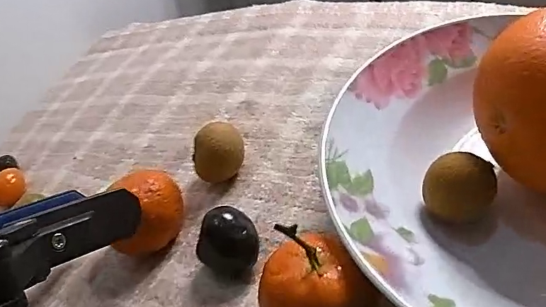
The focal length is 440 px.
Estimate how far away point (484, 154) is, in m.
0.165
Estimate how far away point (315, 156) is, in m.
0.200
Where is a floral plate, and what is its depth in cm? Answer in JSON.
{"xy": [369, 168], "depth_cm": 15.1}
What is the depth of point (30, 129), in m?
0.317
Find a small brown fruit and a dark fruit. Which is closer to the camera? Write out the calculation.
Small brown fruit: at (459, 186), depth: about 13.4 cm
Dark fruit: at (227, 242), depth: about 15.8 cm
Compare the depths: 13.4 < 15.8
Answer: small brown fruit
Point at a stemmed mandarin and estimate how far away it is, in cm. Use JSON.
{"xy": [316, 292], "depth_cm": 11.9}
